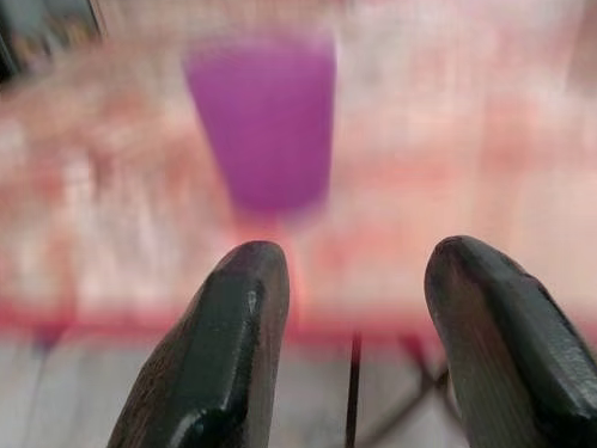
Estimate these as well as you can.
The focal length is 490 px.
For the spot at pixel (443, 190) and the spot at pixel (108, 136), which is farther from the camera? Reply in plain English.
My answer is the spot at pixel (108, 136).

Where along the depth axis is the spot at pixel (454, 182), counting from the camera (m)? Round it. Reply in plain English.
Close to 0.26 m.

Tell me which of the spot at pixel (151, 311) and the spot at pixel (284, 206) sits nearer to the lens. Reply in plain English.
It looks like the spot at pixel (151, 311) is nearer.

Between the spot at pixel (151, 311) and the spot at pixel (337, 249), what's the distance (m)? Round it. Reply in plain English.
Straight line: 0.09 m.

